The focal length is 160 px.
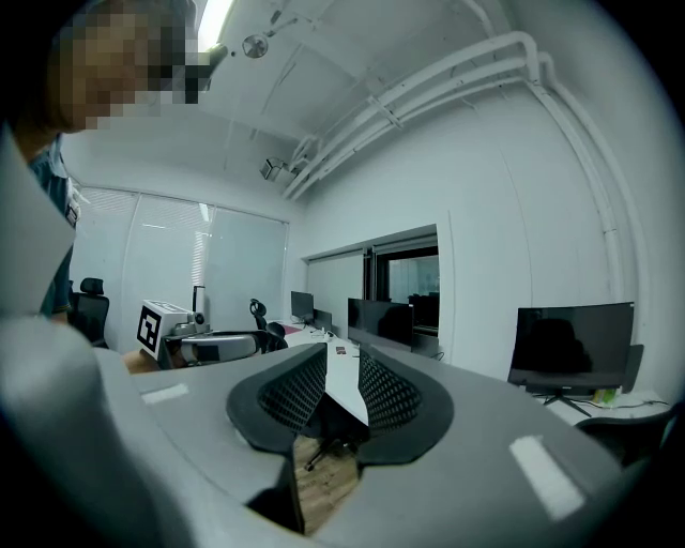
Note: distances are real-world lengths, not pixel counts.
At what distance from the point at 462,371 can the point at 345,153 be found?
2.00 m

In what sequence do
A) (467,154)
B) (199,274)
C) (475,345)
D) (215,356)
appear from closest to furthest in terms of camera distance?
(215,356), (475,345), (467,154), (199,274)

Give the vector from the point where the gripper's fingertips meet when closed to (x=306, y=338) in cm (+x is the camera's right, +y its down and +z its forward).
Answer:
(-36.5, 69.3, 148.7)

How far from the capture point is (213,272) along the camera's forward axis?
185.3 centimetres

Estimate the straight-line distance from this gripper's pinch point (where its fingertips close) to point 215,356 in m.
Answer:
0.16

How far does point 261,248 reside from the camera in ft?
7.58

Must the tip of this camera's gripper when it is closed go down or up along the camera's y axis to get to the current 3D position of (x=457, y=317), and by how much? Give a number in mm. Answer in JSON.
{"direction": "down", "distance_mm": 260}

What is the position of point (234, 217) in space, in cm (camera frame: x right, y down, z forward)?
(-157.2, -73.5, 206.0)

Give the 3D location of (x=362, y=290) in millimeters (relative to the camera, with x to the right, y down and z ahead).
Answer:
(222, 250, 1749)

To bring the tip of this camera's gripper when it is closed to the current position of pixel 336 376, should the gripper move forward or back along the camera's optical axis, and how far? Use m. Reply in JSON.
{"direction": "forward", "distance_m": 0.794}

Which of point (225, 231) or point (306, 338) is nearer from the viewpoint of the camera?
point (306, 338)

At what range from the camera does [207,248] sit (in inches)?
71.48

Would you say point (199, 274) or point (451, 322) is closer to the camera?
point (451, 322)

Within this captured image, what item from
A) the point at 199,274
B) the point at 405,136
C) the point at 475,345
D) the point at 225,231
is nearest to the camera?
the point at 475,345

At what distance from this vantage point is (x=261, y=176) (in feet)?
7.51

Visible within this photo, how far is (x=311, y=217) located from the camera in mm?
2519

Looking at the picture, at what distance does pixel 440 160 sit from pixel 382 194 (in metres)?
0.60

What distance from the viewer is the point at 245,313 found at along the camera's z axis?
6.870 ft

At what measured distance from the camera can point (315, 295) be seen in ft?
8.03

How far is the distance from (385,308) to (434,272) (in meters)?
0.57

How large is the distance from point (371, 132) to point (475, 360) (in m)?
2.01

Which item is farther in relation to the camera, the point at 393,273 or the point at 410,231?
the point at 393,273

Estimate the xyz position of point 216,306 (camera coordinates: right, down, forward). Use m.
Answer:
(-1.708, 0.530, 1.845)

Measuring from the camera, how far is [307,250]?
2476 mm

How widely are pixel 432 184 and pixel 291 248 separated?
218.7 centimetres

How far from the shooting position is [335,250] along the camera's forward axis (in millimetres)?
2027

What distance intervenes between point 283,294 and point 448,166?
8.498 feet
